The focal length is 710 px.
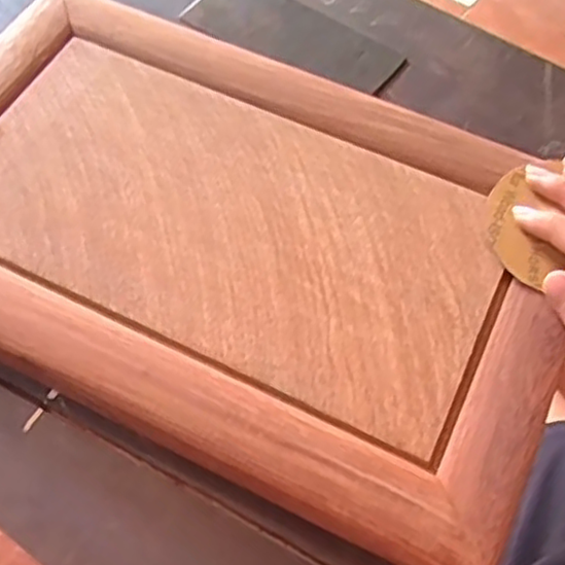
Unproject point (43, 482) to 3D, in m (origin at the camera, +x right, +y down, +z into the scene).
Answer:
(-0.113, 0.095, 0.326)

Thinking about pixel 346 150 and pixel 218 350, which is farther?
pixel 346 150

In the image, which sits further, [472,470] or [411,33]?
[411,33]

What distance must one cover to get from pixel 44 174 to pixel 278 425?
192mm

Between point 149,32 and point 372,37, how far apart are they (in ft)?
0.51

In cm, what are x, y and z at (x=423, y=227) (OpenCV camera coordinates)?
(7.4, -2.8, 38.5)

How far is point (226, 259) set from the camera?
1.203ft

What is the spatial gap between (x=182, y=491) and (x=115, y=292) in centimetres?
10.3

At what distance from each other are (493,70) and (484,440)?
0.27m

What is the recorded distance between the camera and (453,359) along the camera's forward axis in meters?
0.35

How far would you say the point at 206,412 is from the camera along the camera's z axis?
1.051 ft

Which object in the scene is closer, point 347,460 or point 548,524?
point 347,460

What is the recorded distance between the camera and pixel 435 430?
0.33 meters

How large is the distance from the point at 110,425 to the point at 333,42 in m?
0.31

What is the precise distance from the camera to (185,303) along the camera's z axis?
1.155ft

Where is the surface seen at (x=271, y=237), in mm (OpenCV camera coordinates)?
(-6, -24, 376)

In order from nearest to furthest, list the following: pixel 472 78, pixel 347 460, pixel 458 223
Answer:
pixel 347 460
pixel 458 223
pixel 472 78

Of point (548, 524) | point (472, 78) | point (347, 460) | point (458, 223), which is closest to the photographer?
point (347, 460)

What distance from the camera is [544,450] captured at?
60.9cm

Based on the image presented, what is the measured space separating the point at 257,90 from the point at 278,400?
0.638 feet

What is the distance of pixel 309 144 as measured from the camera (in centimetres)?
41.1

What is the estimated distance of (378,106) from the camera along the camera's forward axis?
0.43 metres

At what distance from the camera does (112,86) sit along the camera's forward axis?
42.6 cm
